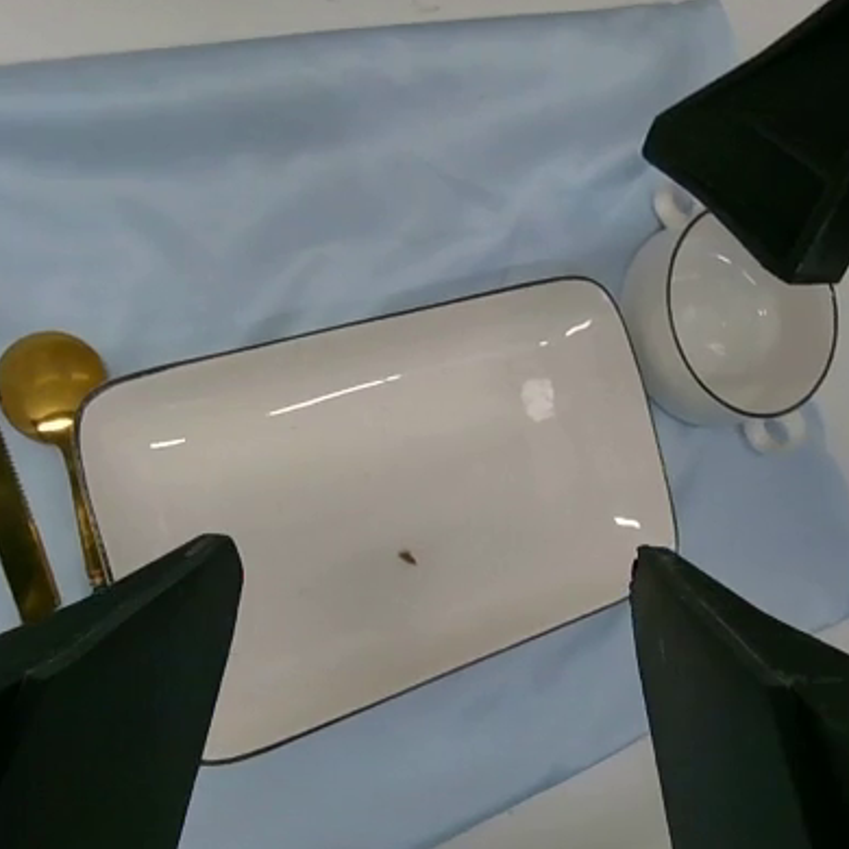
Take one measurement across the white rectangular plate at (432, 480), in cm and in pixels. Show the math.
True span ≈ 15.3 cm
Edge pixels: (333, 330), (433, 677)
Apparent span = √((433 − 333)² + (677 − 330)²) = 361 px
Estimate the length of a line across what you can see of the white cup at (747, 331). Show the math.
True span ≈ 11.5 cm
Edge pixels: (626, 282), (829, 365)
Apparent span = √((829 − 626)² + (365 − 282)²) = 219 px
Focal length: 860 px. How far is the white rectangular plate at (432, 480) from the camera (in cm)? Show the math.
Distance from the camera = focal length × true span / apparent span = 860 × 15.3 / 361 = 36.4 cm
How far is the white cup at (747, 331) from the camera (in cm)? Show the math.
Distance from the camera = focal length × true span / apparent span = 860 × 11.5 / 219 = 45.2 cm
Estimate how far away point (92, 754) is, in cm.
9.5
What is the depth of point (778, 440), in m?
0.472
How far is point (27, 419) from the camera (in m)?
0.323
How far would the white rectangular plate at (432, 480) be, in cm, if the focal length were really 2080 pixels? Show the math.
Distance from the camera = focal length × true span / apparent span = 2080 × 15.3 / 361 = 88.2 cm
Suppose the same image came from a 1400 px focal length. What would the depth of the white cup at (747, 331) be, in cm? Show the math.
Distance from the camera = focal length × true span / apparent span = 1400 × 11.5 / 219 = 73.5 cm
